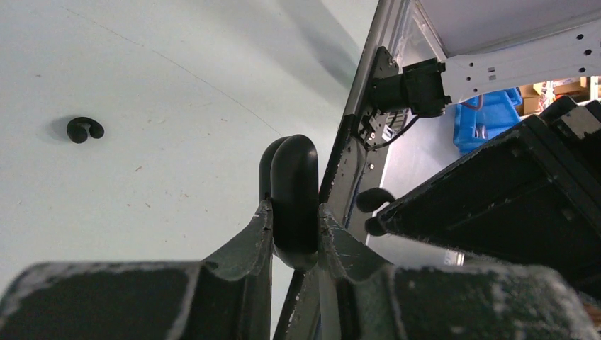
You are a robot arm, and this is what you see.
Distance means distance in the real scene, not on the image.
Measured point to point, point (x=384, y=217) and point (x=143, y=180) are twenty-five centimetres apart.
Along the camera's viewing axis, point (x=384, y=217) is sixteen centimetres out.
Measured from the camera, point (x=184, y=82) sits behind point (x=315, y=261) by twenty-six centimetres.
